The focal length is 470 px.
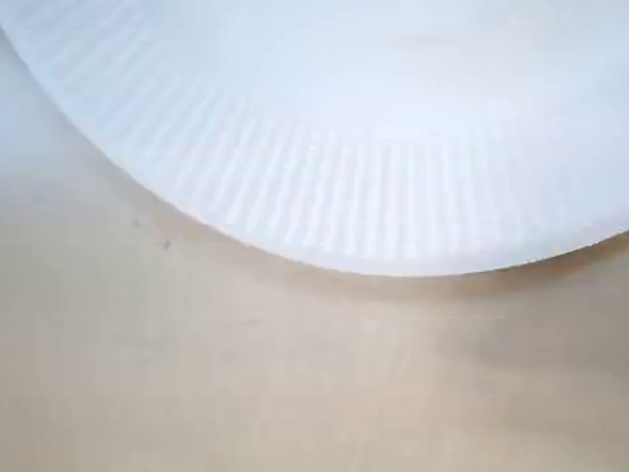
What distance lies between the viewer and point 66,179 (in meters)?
0.126

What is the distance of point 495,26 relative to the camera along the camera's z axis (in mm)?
104

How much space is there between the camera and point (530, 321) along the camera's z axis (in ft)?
0.394

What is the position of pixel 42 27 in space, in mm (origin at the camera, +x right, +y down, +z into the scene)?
(-59, -45, 107)

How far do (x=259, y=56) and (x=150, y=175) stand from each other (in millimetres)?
36

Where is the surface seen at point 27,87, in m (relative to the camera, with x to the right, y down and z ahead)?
(-0.071, -0.036, 0.120)

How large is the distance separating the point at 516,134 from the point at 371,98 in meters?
0.032

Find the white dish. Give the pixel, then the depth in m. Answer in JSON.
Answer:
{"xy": [364, 173], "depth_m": 0.112}

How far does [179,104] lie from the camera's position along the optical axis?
0.111 metres

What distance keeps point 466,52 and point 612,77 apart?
1.16 inches

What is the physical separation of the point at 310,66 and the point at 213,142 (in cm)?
2.7

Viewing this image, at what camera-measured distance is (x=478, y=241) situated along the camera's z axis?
10.6cm

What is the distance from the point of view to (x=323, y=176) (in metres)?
0.112

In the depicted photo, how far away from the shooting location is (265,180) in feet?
0.365

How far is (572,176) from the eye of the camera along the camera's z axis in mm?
105
